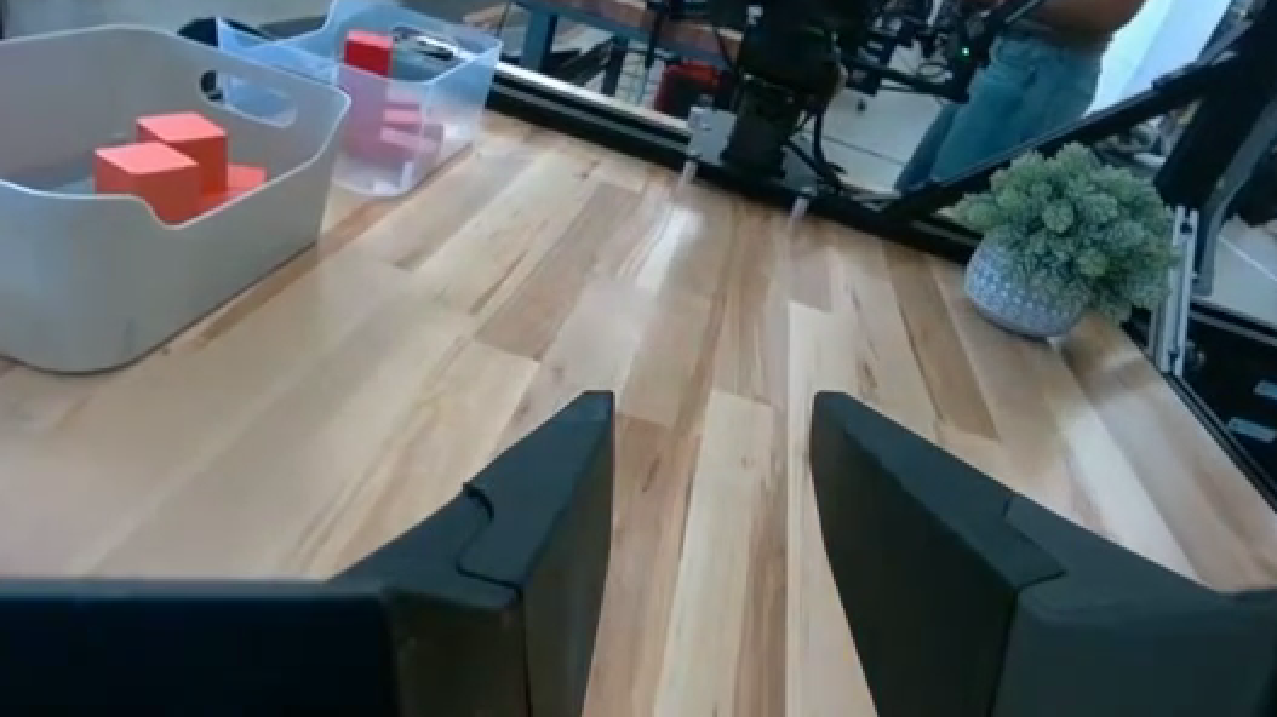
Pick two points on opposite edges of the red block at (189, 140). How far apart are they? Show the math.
Real span ~ 3.9 cm
Edges: (158, 115), (224, 168)
Span in pixels = sqrt((224 - 158)**2 + (168 - 115)**2) = 85 px
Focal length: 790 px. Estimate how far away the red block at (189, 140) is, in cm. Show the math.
Depth = focal length * real span / span in pixels = 790 * 3.9 / 85 = 36.2 cm
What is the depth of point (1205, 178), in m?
0.683
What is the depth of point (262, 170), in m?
0.442
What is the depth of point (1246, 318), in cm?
77.1
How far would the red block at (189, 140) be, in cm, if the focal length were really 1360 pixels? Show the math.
Depth = focal length * real span / span in pixels = 1360 * 3.9 / 85 = 62.4 cm
